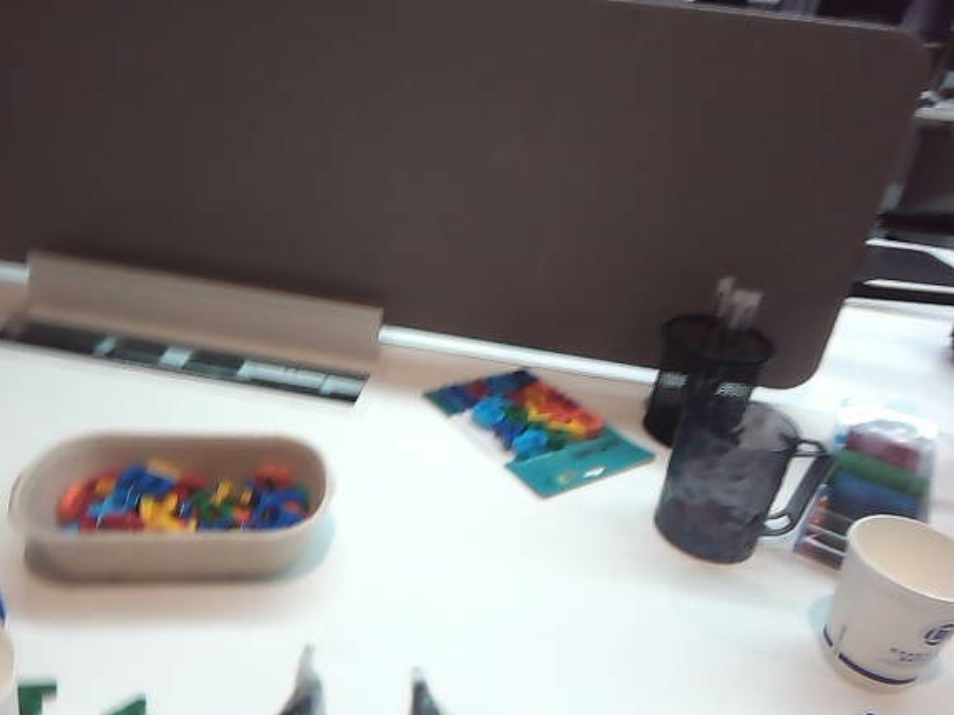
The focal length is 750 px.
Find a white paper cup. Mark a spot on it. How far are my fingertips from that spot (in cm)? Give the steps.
Where the fingertips would meet: at (362, 689), depth ≈ 9.6 cm
White paper cup: at (890, 622), depth ≈ 42.0 cm
Ahead = object depth - fingertip depth = 42.0 - 9.6 = 32.4 cm
Right of the fingertips ≈ 26.2 cm
Down from the fingertips ≈ 8.9 cm
Total distance = √(ahead² + right² + down²) = √(32.4² + 26.2² + 8.9²) = 42.6 cm
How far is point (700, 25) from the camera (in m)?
0.591
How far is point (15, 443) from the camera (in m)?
0.577
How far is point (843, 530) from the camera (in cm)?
53.3
